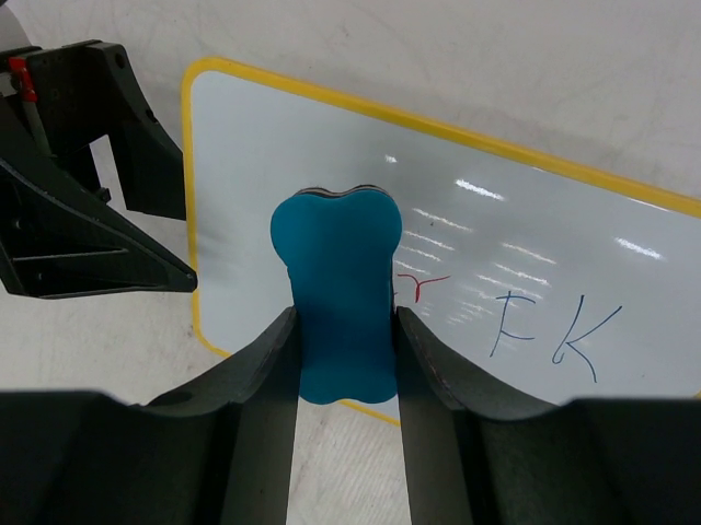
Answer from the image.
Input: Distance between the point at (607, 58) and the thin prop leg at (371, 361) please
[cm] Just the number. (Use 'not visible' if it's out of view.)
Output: not visible
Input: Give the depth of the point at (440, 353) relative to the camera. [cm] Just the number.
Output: 10.2
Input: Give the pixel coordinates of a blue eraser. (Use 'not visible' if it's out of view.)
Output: (336, 289)
